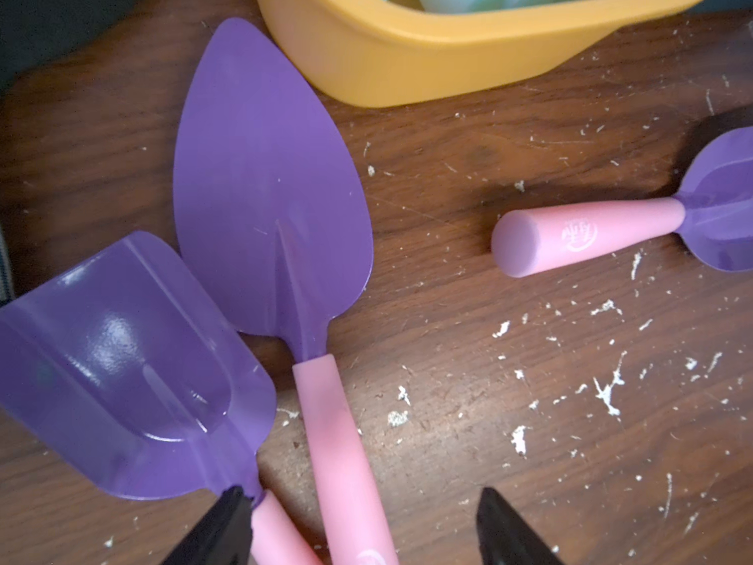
the pointed shovel at (266,184) left-right relation to gripper	left
L/R of the scoop-bladed shovel at (110,372) w.r.t. gripper	left
sensor-to-scoop-bladed shovel at (110,372) distance	114 millimetres
Image vertical correction to aim the gripper at the scoop-bladed shovel at (110,372)	up
the pointed shovel at (266,184) along-axis offset from the fingertips	68 millimetres
the pointed shovel at (266,184) vertical displacement from end effector boresight, wrist camera	67 millimetres up
